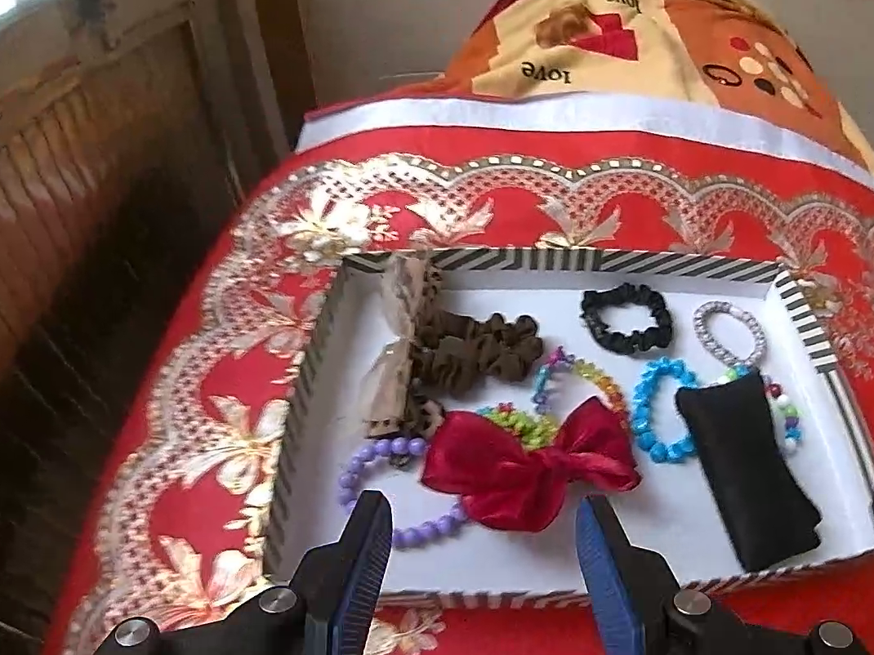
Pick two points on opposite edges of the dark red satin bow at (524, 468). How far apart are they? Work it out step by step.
True size ≈ 10.9 cm
Edges: (421, 478), (633, 458)
Size in the image = √((633 − 421)² + (478 − 458)²) = 213 px
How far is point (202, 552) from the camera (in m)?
0.242
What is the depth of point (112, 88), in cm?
33.2
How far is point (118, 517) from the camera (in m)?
0.251
